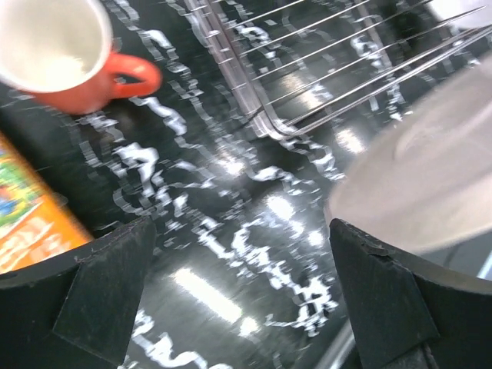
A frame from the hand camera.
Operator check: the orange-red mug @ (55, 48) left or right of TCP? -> Looks like left.
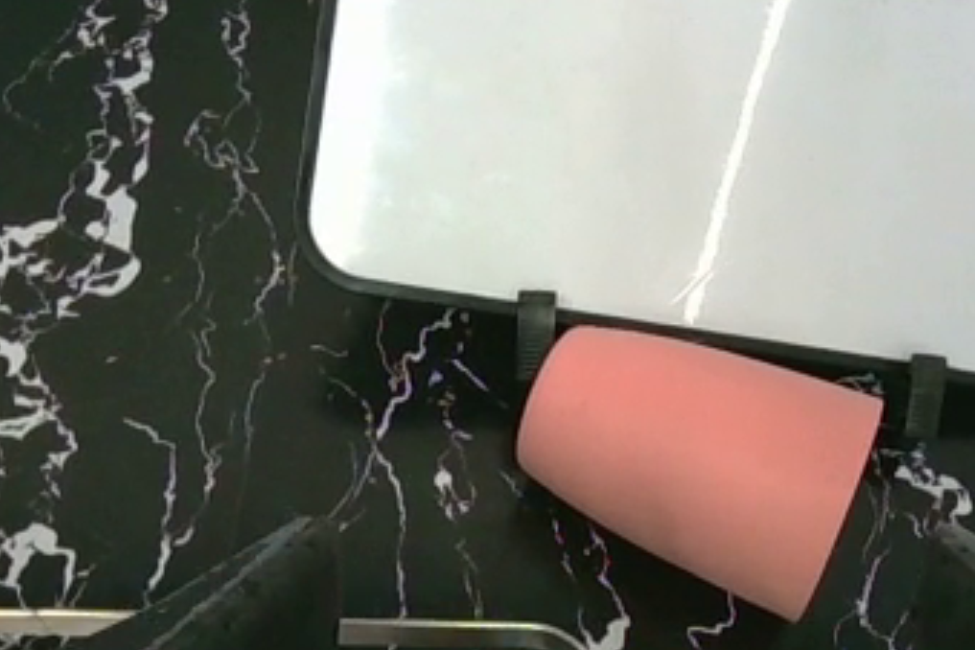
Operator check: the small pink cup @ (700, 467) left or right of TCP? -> Looks like right.
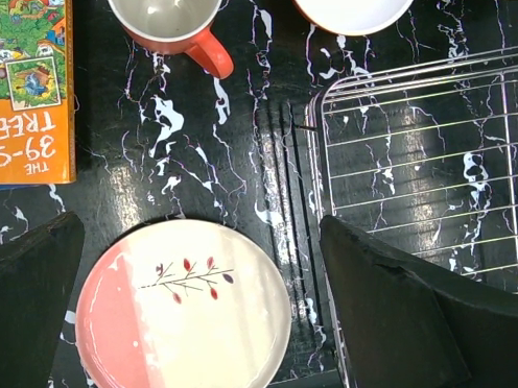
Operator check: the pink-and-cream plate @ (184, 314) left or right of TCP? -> Looks like left.
